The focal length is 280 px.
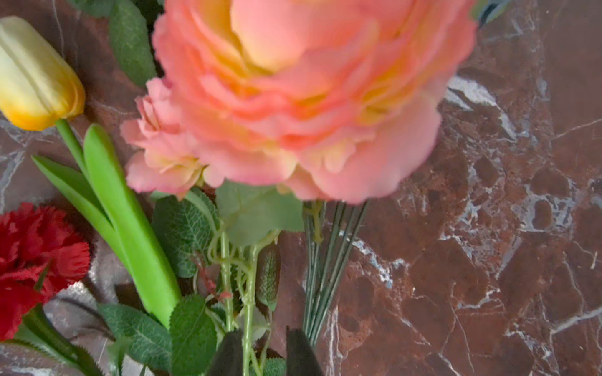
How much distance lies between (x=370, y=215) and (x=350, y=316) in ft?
0.207

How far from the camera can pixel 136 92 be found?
0.451ft

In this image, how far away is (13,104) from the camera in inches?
3.93

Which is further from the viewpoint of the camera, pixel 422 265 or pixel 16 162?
pixel 422 265

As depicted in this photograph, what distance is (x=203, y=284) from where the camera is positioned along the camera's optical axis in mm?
147

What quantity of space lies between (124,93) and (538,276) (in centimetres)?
29.4

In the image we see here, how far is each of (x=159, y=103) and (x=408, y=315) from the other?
194mm

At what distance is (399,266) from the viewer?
19.3 cm

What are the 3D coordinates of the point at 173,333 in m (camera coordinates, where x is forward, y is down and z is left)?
(0.124, 0.063, 0.060)

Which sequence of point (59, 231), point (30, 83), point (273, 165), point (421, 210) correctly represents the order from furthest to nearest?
1. point (421, 210)
2. point (59, 231)
3. point (30, 83)
4. point (273, 165)

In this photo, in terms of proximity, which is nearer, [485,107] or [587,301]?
[485,107]

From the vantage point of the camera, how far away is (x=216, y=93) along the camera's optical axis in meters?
0.054

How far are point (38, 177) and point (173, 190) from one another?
99mm

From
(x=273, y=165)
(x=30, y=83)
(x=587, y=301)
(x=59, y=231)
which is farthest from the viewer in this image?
(x=587, y=301)

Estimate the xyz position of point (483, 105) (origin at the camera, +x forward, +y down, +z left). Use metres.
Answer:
(0.195, -0.049, -0.114)

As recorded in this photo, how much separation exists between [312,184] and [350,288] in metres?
0.138

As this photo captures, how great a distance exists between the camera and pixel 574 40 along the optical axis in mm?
207

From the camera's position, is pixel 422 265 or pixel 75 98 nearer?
pixel 75 98

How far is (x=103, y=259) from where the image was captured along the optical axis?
0.467 ft

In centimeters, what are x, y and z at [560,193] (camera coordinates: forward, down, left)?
(22.0, 0.4, -17.6)

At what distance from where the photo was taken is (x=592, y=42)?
21.0 cm

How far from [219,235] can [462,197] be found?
15.9cm

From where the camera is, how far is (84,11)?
12.6cm
